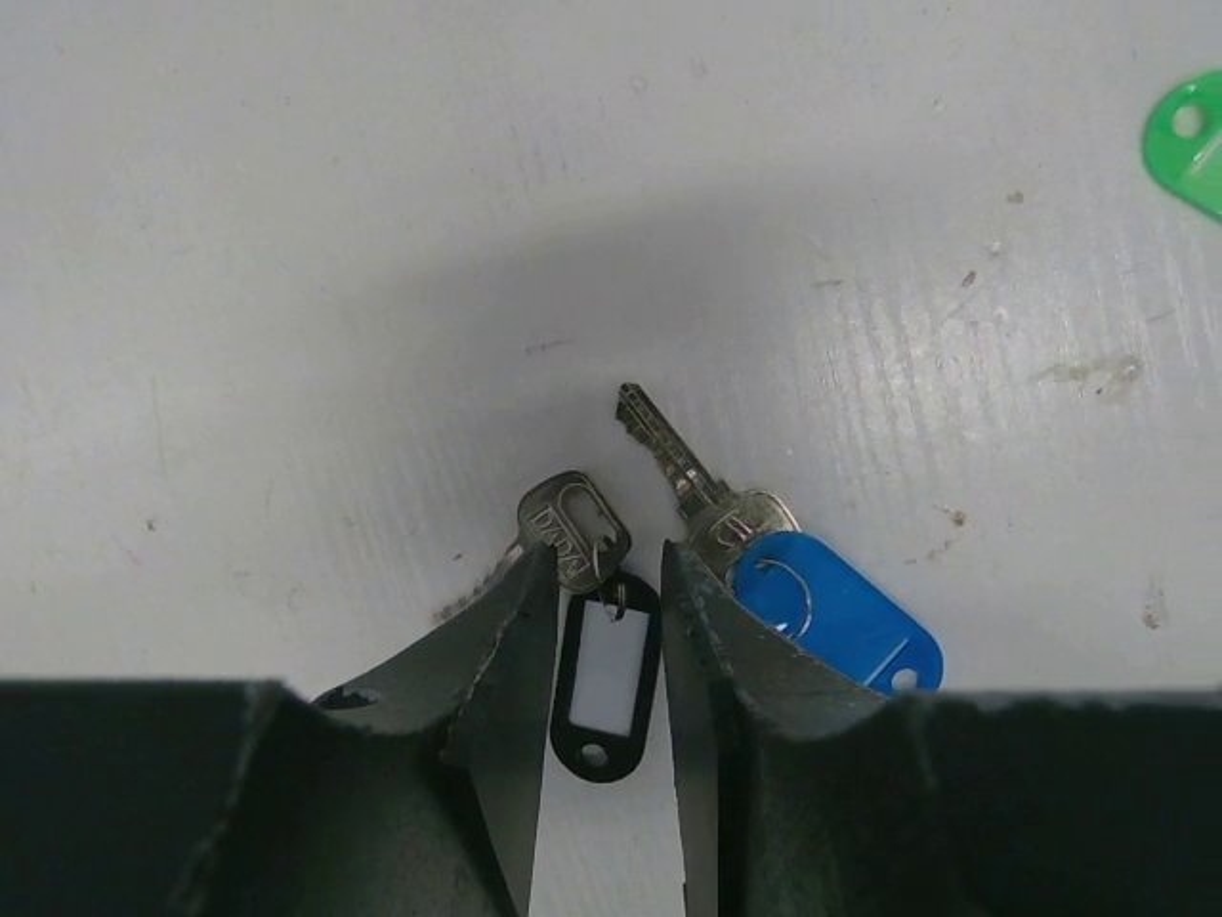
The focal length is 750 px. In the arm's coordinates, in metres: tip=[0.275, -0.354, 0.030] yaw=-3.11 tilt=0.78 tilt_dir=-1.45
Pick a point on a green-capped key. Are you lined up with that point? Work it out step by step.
Green-capped key: pixel (1186, 123)
Spot straight below the gripper: (618, 545)
Offset right in the image ≈ 0.105 m
Offset up in the image ≈ 0.082 m
Image right, in the arm's axes = (cos(yaw), sin(yaw)) = (cos(-3.11), sin(-3.11)) = (-1.000, -0.032)
Image up, in the arm's axes = (-sin(yaw), cos(yaw)) = (0.032, -1.000)
Move = offset right · image right + offset up · image up = 0.105 · (-1.000, -0.032) + 0.082 · (0.032, -1.000) = (-0.102, -0.085) m
New position = tip + move = (0.275, -0.354) + (-0.102, -0.085) = (0.173, -0.439) m
Length of the move = √((-0.102)² + (-0.085)²) = 0.133 m
Lined up (within 0.02 m)? 0.133 ≥ 0.02, so no
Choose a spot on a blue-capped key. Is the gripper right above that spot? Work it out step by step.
Blue-capped key: pixel (791, 577)
Spot straight below the gripper: (618, 545)
Offset right in the image ≈ 0.036 m
Offset up in the image ≈ -0.004 m
Image right, in the arm's axes = (cos(yaw), sin(yaw)) = (cos(-3.11), sin(-3.11)) = (-1.000, -0.032)
Image up, in the arm's axes = (-sin(yaw), cos(yaw)) = (0.032, -1.000)
Move = offset right · image right + offset up · image up = 0.036 · (-1.000, -0.032) + (-0.004) · (0.032, -1.000) = (-0.036, 0.003) m
New position = tip + move = (0.275, -0.354) + (-0.036, 0.003) = (0.239, -0.351) m
Length of the move = √((-0.036)² + 0.003²) = 0.036 m
Lined up (within 0.02 m)? 0.036 ≥ 0.02, so no
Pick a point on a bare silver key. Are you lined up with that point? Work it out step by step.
Bare silver key: pixel (728, 520)
Spot straight below the gripper: (618, 545)
Offset right in the image ≈ 0.023 m
Offset up in the image ≈ 0.006 m
Image right, in the arm's axes = (cos(yaw), sin(yaw)) = (cos(-3.11), sin(-3.11)) = (-1.000, -0.032)
Image up, in the arm's axes = (-sin(yaw), cos(yaw)) = (0.032, -1.000)
Move = offset right · image right + offset up · image up = 0.023 · (-1.000, -0.032) + 0.006 · (0.032, -1.000) = (-0.023, -0.007) m
New position = tip + move = (0.275, -0.354) + (-0.023, -0.007) = (0.252, -0.361) m
Length of the move = √((-0.023)² + (-0.007)²) = 0.024 m
Lined up (within 0.02 m)? 0.024 ≥ 0.02, so no
